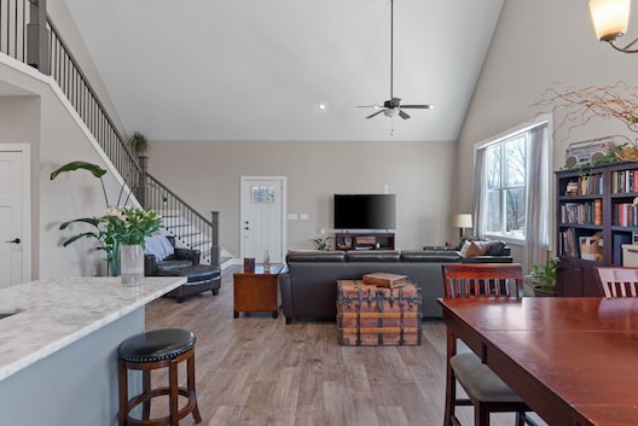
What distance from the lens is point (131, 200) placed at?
6.38 metres

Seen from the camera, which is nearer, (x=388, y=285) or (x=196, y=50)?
(x=388, y=285)

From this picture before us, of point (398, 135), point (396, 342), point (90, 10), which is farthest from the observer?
point (398, 135)

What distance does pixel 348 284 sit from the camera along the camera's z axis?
4.11 m

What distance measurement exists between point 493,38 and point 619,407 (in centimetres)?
712

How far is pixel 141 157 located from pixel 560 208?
7.24m

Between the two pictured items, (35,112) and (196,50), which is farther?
(196,50)

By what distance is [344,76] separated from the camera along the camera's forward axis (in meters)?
7.35

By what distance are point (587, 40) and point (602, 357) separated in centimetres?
471

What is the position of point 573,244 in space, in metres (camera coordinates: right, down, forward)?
(2.87, 0.35, 4.32)

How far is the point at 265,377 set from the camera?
10.3 feet

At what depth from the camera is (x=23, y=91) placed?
392cm

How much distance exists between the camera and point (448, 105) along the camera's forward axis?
309 inches

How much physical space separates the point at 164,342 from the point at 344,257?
2.64 m

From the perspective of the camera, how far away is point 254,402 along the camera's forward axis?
2749mm

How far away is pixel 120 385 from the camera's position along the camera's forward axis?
2.08 m

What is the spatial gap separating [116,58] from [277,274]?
564cm

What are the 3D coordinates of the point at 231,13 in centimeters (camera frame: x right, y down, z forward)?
(-148, -339, 642)

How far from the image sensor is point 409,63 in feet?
22.9

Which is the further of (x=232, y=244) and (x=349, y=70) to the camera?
(x=232, y=244)

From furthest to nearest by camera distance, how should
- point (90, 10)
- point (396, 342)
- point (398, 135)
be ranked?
point (398, 135)
point (90, 10)
point (396, 342)

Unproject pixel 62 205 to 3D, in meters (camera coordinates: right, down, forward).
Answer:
(-3.00, -0.09, 4.54)

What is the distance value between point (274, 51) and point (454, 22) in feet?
10.4
